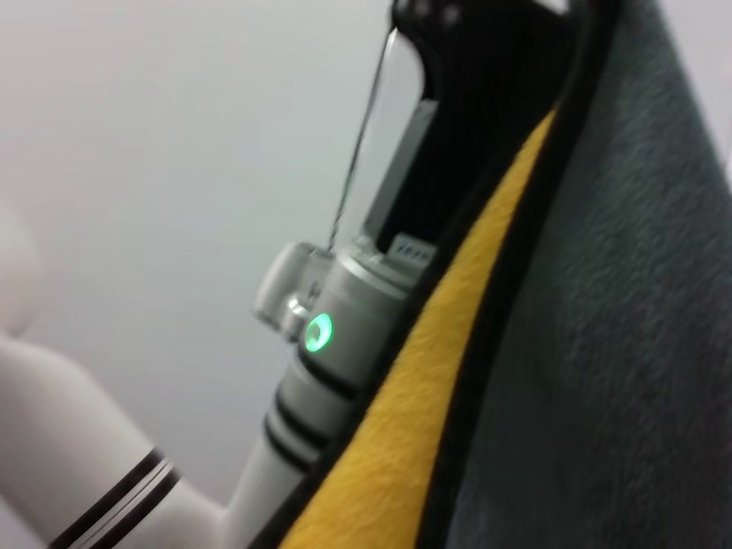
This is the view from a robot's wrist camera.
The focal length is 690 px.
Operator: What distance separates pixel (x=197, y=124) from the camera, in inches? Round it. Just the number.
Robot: 26
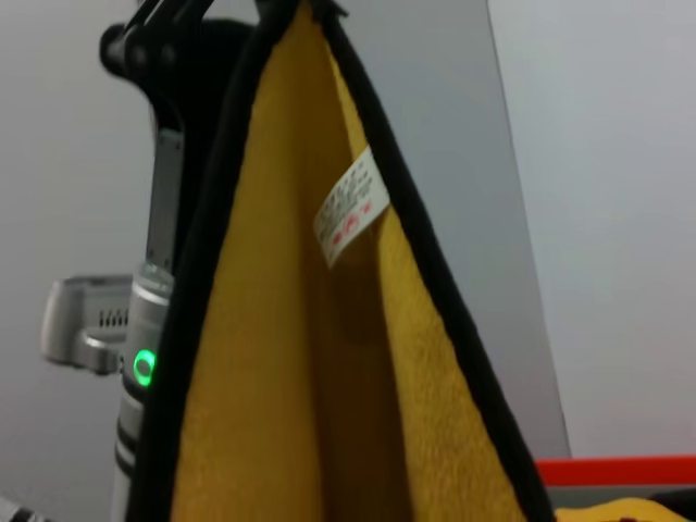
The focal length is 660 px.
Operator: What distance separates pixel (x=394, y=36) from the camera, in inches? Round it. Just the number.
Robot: 30
